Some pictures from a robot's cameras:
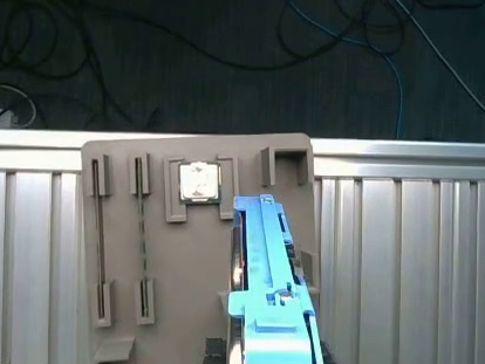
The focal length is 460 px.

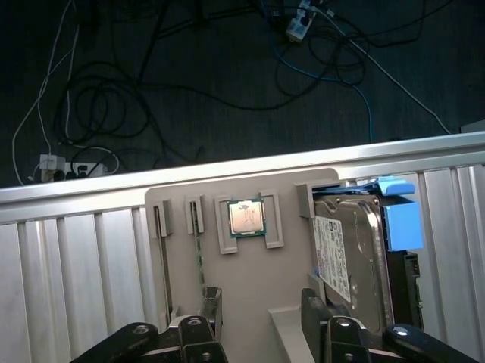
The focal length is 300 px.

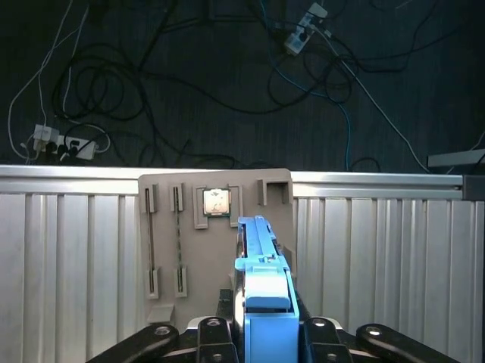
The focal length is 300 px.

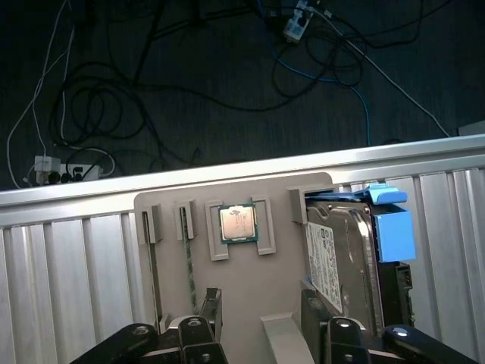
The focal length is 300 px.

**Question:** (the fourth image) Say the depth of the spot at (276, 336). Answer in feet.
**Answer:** 0.9 feet

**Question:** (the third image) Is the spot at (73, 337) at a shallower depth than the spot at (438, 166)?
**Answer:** yes

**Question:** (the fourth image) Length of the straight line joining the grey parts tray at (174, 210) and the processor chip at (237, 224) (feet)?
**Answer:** 0.2 feet

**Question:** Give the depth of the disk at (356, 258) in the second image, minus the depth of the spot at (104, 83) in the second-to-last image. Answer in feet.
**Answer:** -3.1 feet

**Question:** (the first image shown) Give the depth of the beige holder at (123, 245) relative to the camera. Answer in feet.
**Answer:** 1.3 feet

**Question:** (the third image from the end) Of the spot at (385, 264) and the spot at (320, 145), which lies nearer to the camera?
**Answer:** the spot at (385, 264)

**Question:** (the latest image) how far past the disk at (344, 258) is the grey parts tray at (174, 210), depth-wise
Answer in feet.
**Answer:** 0.4 feet

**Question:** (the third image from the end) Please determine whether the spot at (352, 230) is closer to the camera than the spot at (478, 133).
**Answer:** yes

